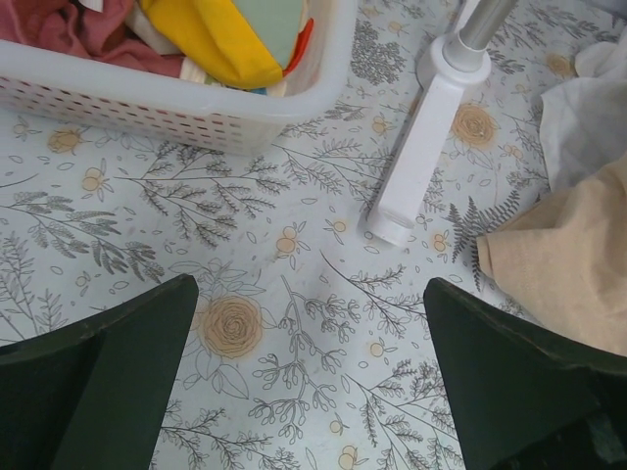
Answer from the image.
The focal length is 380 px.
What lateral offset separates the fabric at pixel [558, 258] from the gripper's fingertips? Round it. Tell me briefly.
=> 7 in right, more or less.
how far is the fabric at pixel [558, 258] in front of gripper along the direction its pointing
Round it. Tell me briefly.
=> Around 3 in forward.
